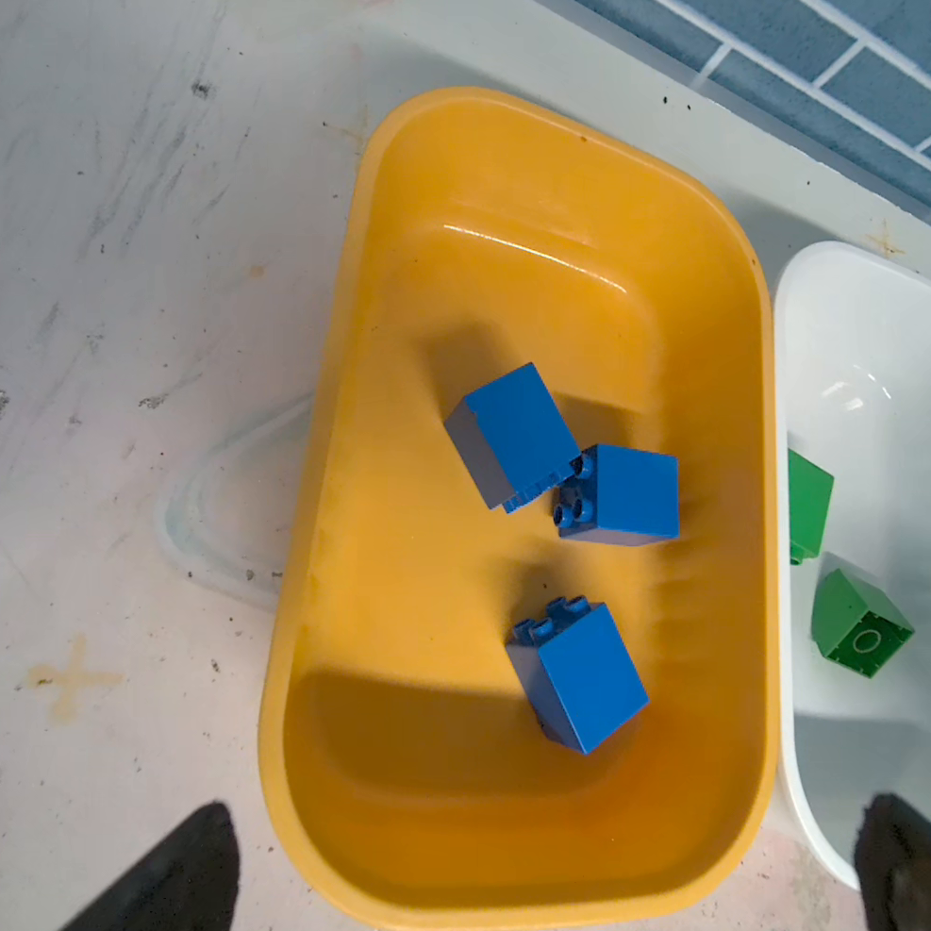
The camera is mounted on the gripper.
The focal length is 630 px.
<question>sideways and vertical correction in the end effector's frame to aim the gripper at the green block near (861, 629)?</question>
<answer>5.9 in to the right; 4.4 in down</answer>
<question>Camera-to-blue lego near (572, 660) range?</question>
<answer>~8.8 in</answer>
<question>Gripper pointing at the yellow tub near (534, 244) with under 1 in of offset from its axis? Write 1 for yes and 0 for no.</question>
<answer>0</answer>
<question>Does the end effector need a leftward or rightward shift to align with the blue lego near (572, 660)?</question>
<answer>Right</answer>
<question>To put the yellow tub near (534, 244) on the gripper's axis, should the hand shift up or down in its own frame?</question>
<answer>Up</answer>
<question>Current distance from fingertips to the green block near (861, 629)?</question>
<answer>~10.0 in</answer>
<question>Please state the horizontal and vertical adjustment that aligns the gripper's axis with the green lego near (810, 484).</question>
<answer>4.9 in to the right; 2.1 in down</answer>
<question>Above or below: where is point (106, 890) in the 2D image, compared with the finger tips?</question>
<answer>Below</answer>
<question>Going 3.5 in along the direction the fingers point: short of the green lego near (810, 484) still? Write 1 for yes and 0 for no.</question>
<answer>1</answer>
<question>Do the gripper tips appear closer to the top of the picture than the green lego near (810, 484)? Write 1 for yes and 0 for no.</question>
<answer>0</answer>
